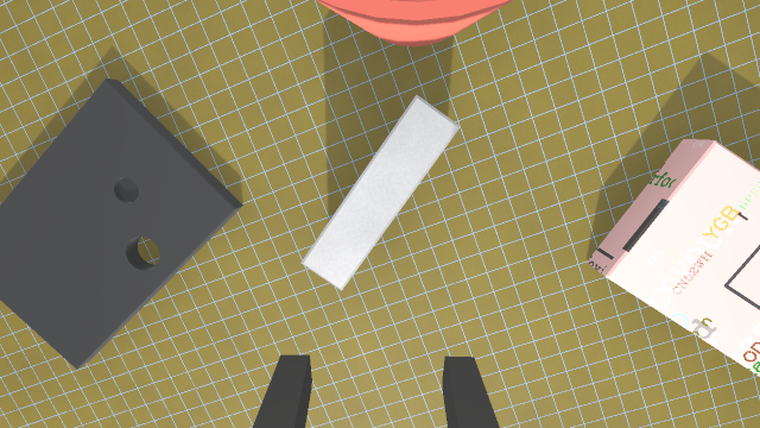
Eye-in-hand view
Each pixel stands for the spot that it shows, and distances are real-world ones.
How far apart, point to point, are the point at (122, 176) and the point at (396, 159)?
About 5.0 inches
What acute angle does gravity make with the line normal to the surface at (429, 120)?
About 0 deg
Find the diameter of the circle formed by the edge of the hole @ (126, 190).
About 0.4 inches
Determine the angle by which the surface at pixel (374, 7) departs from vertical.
About 90 deg
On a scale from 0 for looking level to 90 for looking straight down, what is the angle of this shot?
About 78 deg
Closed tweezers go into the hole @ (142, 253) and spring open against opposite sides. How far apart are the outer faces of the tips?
About 0.6 inches
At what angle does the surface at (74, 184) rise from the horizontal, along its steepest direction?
About 0 deg
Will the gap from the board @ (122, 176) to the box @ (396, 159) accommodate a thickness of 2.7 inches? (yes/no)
No
